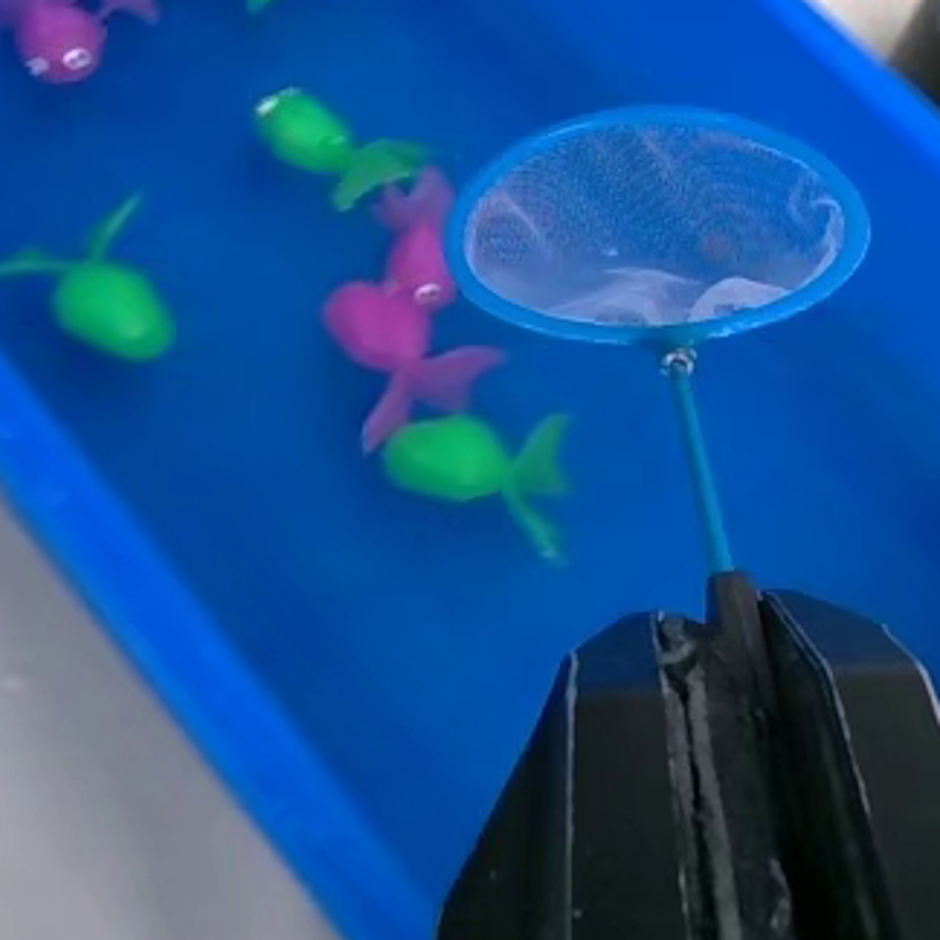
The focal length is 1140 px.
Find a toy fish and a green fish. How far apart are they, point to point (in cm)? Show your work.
Toy fish: pixel (303, 129), depth ≈ 25.7 cm
Green fish: pixel (445, 459), depth ≈ 22.7 cm
Difference across the image ≈ 8.7 cm
Depth difference = 25.7 - 22.7 = 3.0 cm
Total distance = sqrt(difference across the image^2 + depth difference^2) = sqrt(8.7^2 + 3.0^2) = 9.2 cm
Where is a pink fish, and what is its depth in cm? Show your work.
Pixel: (381, 329)
Edge pixels: (380, 285), (435, 406)
Span in pixels = sqrt((435 - 380)^2 + (406 - 285)^2) = 133 px
Physical span ≈ 2.9 cm
Distance from the camera = focal length * physical span / span in pixels = 1140 * 2.9 / 133 = 24.9 cm
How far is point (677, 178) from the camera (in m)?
0.21
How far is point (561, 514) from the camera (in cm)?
23.4
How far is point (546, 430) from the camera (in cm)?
24.3
